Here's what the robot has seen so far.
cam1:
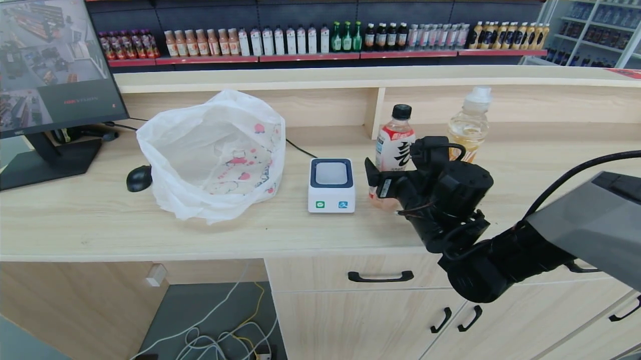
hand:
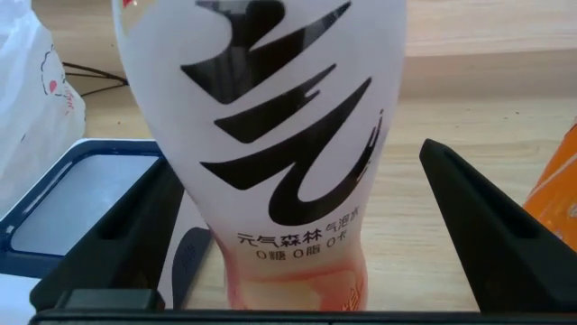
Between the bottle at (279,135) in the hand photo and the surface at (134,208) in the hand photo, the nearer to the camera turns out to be the bottle at (279,135) in the hand photo.
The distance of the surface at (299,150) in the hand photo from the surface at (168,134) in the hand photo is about 3 cm.
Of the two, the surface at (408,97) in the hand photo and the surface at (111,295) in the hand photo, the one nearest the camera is the surface at (111,295) in the hand photo.
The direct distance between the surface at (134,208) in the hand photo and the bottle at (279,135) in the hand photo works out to 5 cm.
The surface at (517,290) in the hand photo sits 7 cm from the camera.
